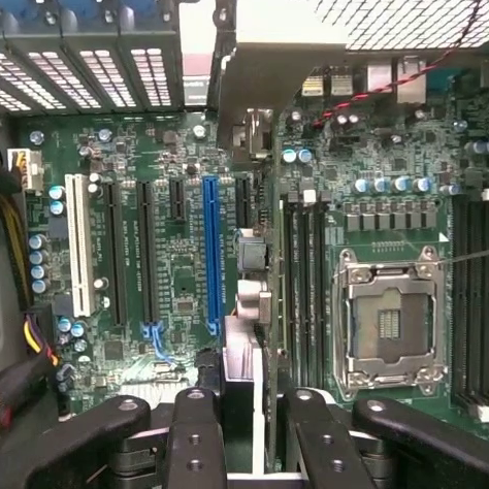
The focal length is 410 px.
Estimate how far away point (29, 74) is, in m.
0.18
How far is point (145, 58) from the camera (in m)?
0.17
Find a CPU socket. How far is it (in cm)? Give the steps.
Position in the image: (387, 303)
Edge pixels: (387, 263), (389, 387)
Size in the image = sqrt((389 - 387)**2 + (387 - 263)**2) = 124 px
Real size ~ 8.4 cm
Depth = focal length * real size / size in the image = 410 * 8.4 / 124 = 27.8 cm
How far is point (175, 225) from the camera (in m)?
0.26
